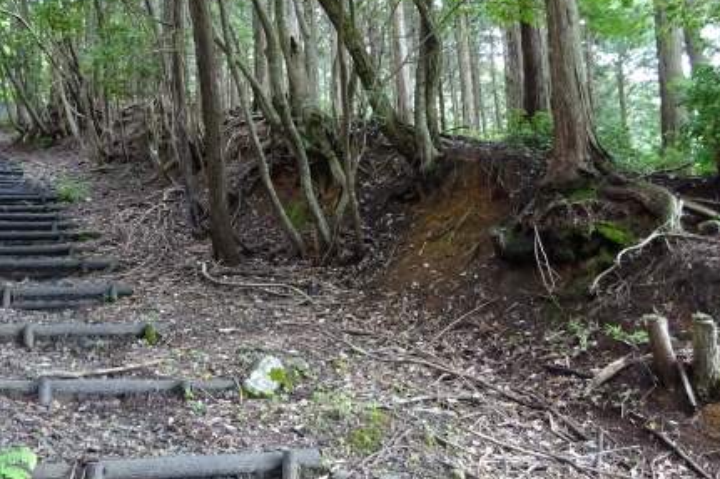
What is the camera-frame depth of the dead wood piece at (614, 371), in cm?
472.7
